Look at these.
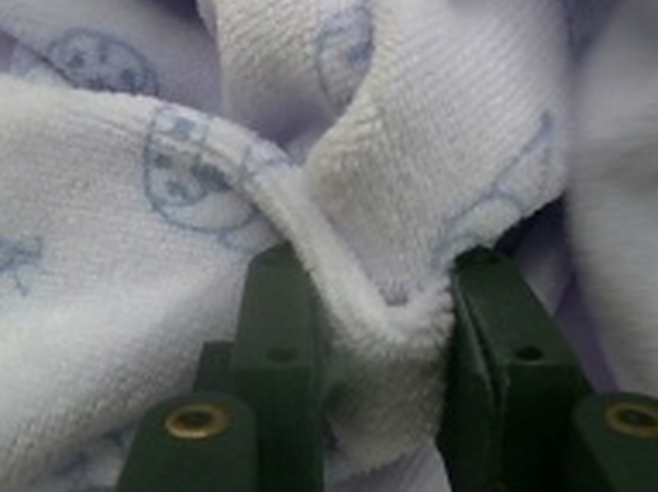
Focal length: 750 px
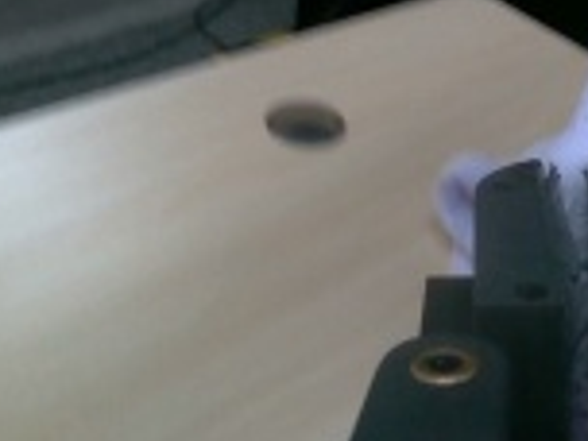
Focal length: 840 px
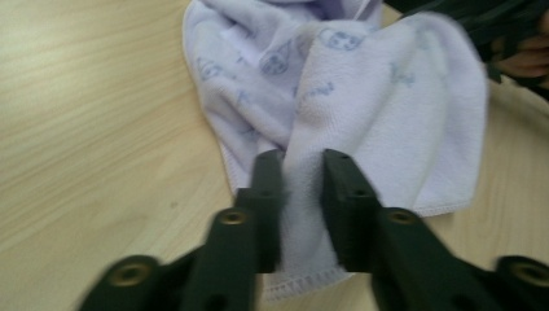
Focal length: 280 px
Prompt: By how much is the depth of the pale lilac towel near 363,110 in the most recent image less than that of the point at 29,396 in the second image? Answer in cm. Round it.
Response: 25 centimeters

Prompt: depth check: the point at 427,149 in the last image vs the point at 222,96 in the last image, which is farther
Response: the point at 222,96 in the last image

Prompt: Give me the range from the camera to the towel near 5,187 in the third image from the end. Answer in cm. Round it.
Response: 10 centimeters

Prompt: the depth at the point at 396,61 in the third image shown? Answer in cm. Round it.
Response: 15 centimeters

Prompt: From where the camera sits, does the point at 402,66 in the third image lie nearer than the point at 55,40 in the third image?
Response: yes

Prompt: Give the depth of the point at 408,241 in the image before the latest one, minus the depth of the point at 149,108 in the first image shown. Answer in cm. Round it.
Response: 35 centimeters

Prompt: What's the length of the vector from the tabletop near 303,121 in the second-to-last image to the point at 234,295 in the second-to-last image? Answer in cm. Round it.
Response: 15 centimeters

